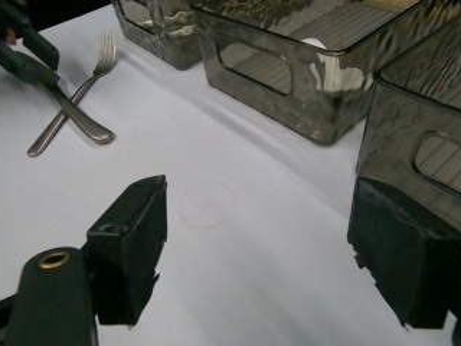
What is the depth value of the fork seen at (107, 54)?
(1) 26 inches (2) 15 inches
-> (2) 15 inches
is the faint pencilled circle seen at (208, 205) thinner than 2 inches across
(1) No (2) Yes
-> (2) Yes
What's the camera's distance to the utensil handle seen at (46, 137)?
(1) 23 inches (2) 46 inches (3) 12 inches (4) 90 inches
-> (3) 12 inches
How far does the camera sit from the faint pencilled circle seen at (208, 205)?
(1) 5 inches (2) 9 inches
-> (2) 9 inches
